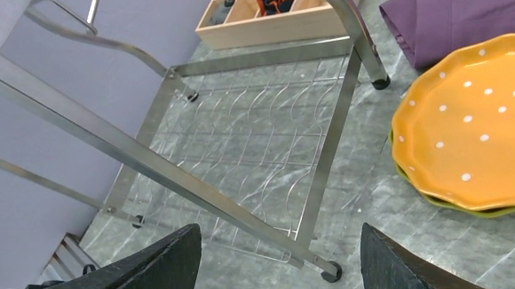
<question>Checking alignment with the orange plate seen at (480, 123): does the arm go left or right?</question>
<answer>That's right.</answer>
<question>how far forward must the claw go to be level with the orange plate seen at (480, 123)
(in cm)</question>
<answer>19.8 cm or so.</answer>
